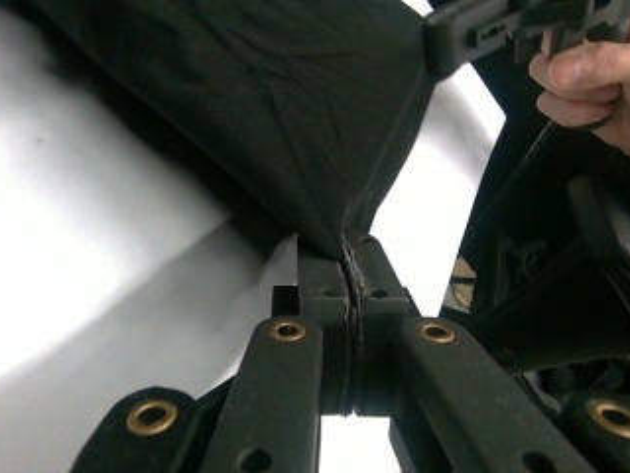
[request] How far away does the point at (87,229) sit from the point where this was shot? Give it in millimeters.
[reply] 97 mm
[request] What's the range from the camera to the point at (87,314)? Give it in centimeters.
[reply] 9.0 cm
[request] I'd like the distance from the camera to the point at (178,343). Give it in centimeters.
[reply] 10.2 cm
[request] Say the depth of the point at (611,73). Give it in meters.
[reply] 0.221 m
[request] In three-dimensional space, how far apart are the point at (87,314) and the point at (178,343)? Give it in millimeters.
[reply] 22 mm
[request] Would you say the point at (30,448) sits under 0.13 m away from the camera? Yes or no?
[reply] yes
